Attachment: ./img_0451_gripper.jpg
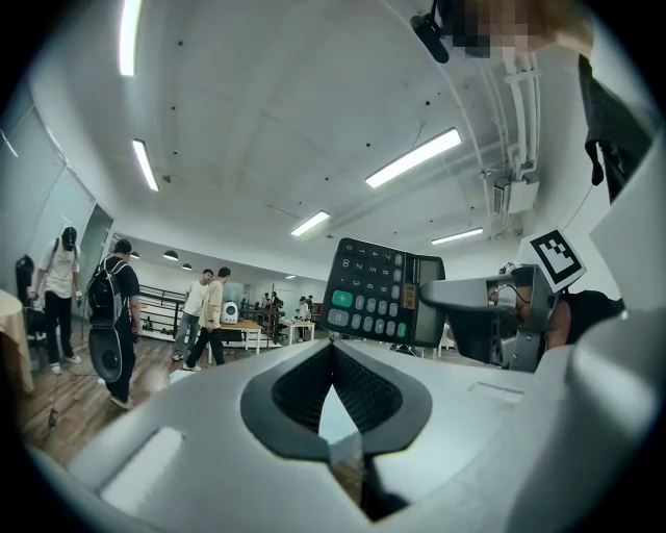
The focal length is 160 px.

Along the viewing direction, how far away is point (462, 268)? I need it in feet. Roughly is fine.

13 feet

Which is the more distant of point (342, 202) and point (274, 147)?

point (342, 202)

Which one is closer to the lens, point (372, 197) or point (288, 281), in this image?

point (372, 197)

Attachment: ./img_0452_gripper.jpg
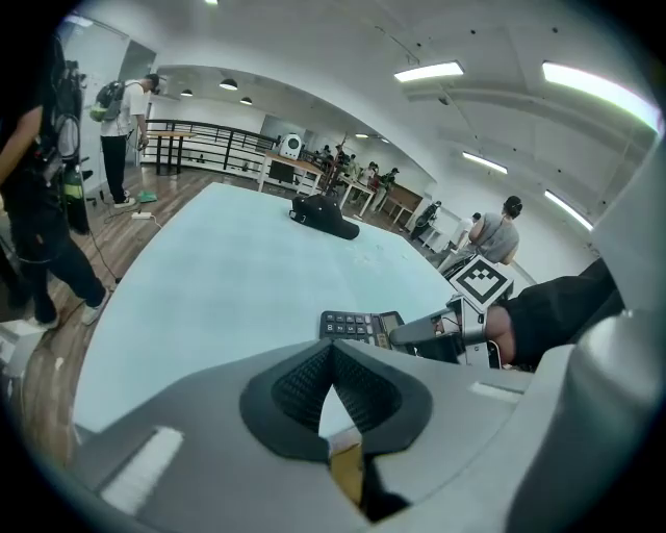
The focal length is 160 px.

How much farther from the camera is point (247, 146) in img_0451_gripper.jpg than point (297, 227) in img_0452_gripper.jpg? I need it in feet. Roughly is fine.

5 feet

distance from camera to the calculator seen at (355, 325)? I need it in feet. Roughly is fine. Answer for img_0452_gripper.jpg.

1 foot

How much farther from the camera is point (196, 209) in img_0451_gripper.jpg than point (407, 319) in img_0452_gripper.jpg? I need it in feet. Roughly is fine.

8 feet

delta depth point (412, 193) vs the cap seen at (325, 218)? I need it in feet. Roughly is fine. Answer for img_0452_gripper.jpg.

15 feet

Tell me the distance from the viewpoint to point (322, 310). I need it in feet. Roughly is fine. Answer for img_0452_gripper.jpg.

1 foot

